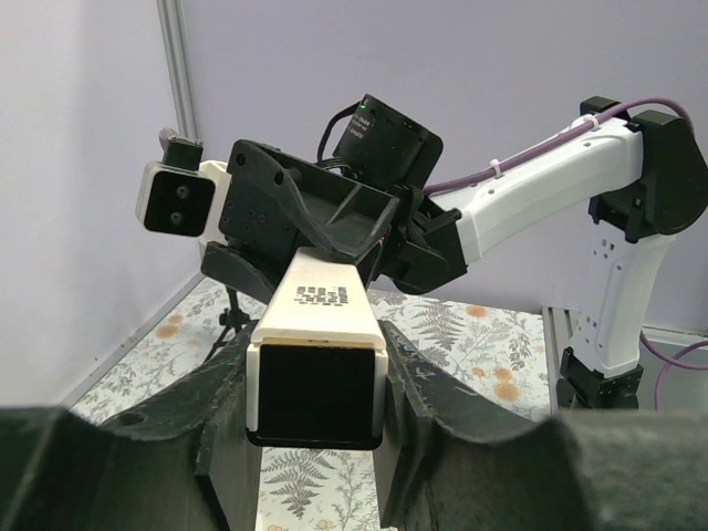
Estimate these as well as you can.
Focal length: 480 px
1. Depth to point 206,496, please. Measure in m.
0.06 m
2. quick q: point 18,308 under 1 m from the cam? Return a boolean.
true
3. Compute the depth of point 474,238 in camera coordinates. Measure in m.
0.40 m
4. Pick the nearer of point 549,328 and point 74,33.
point 74,33
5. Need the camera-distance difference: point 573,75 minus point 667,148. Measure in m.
0.34 m
